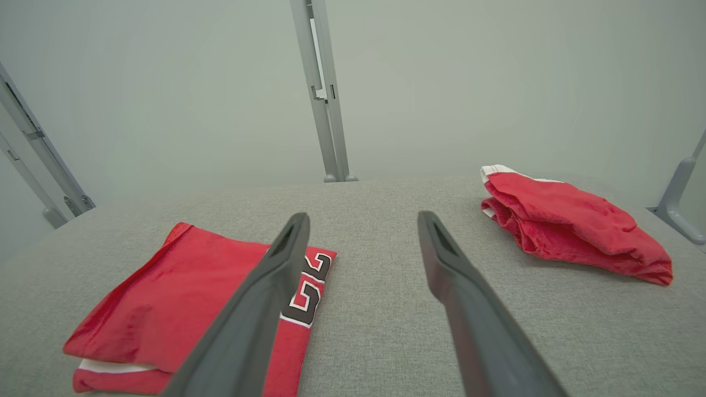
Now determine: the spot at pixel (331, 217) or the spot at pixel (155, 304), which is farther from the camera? The spot at pixel (331, 217).
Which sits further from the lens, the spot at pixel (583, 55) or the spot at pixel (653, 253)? The spot at pixel (583, 55).
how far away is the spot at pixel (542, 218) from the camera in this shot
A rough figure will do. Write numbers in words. Two hundred eighty-one millimetres.
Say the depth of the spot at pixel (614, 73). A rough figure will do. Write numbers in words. Five hundred ninety-nine millimetres.
